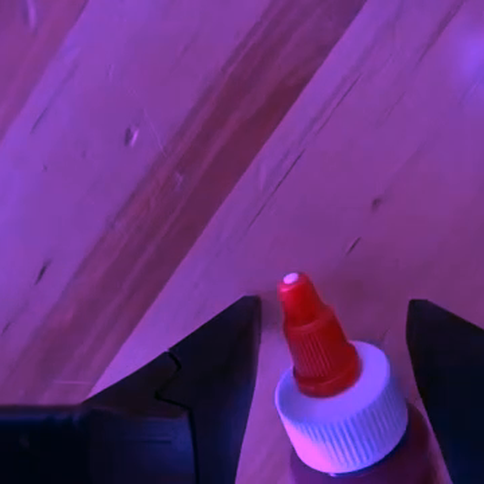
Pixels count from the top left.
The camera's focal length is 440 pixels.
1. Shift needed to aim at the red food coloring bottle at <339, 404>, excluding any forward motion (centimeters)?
left 0.2, then down 0.9
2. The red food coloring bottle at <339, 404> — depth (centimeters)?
9.4
